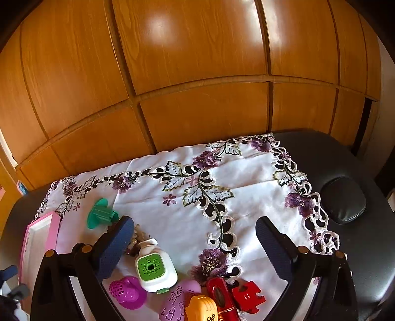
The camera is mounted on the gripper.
distance from the white embroidered cloth near (247, 192) to the point at (286, 157) is roughly 0.151 metres
distance from the wooden panelled cabinet near (197, 74) to the point at (248, 236) is roughly 0.376 metres
distance from the point at (113, 280) to the point at (71, 197) is roughly 0.301 metres
distance from the point at (213, 71) to the point at (317, 176) is roughly 0.356 metres
Comparing the wooden panelled cabinet near (197, 74) and the white embroidered cloth near (247, 192), the smaller distance from the camera belongs to the white embroidered cloth.
